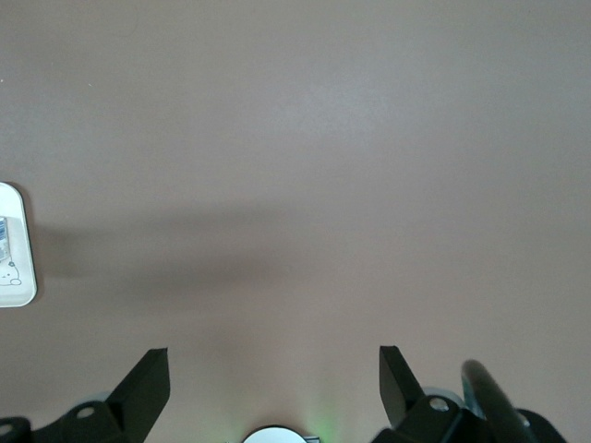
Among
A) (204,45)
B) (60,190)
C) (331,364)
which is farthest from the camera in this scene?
(331,364)

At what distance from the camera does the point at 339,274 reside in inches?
25.58

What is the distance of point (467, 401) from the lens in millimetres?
207

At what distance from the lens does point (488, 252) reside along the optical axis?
25.60 inches

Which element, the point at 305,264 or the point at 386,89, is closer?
the point at 386,89

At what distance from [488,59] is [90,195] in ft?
2.301

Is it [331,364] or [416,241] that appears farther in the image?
[331,364]

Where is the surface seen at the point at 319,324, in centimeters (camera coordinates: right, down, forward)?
(4.0, 19.0, 66.9)

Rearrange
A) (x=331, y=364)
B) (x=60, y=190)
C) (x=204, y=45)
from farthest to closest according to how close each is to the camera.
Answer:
(x=331, y=364) > (x=60, y=190) > (x=204, y=45)

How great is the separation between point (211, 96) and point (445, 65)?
1.260 ft

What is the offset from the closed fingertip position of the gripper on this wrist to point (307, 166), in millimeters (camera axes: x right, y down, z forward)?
(28, -155, 443)

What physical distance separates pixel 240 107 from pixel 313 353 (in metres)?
0.467

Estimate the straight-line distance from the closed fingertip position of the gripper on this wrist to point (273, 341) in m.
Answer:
0.536

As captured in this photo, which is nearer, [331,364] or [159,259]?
[159,259]

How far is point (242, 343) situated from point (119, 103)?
470 mm

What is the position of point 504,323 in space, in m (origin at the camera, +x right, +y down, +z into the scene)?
(0.398, 0.194, 0.682)

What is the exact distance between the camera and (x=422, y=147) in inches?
23.88

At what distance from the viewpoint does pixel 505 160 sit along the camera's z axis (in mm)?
616

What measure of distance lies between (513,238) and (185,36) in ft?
2.170

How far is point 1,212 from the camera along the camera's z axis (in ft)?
1.965

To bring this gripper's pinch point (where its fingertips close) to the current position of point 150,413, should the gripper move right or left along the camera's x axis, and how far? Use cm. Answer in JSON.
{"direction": "left", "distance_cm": 4.3}

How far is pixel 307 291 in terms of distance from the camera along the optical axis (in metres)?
0.654

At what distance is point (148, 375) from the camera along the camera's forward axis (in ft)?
0.422

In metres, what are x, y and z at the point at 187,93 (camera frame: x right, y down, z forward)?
(-0.178, -0.209, 0.576)

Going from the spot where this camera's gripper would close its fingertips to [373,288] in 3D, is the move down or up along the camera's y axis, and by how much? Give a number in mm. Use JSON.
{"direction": "down", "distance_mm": 61}

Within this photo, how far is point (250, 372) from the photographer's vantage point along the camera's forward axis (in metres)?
0.685

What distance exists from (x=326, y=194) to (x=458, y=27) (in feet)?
1.117
